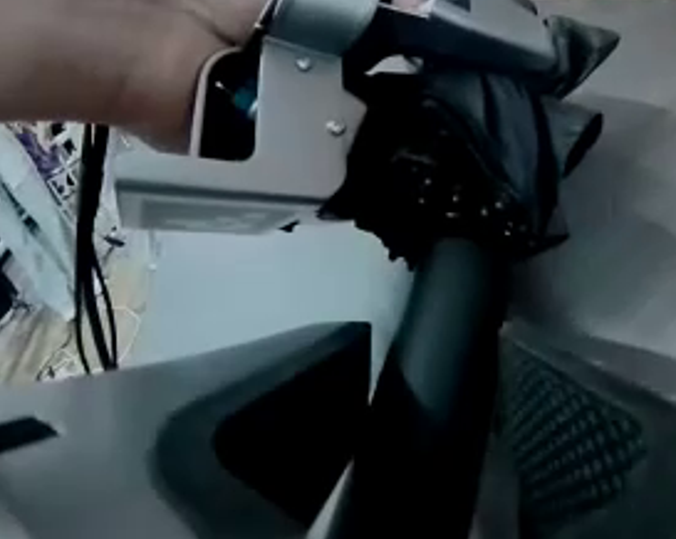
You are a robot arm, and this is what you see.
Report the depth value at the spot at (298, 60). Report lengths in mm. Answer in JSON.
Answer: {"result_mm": 104}
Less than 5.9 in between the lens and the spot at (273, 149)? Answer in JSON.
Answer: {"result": true}
